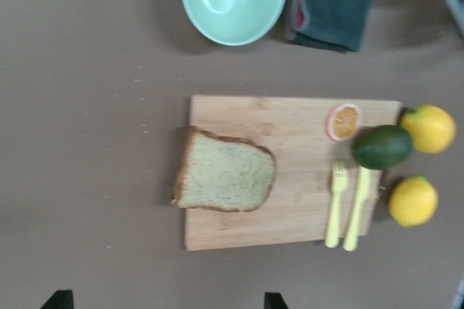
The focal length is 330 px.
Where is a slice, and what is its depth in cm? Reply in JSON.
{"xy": [226, 175], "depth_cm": 46.8}
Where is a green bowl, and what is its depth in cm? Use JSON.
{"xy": [234, 9], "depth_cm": 40.6}
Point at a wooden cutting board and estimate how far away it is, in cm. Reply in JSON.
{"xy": [287, 124], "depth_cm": 47.9}
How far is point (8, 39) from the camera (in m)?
0.379
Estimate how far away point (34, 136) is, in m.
0.423
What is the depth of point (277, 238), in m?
0.550
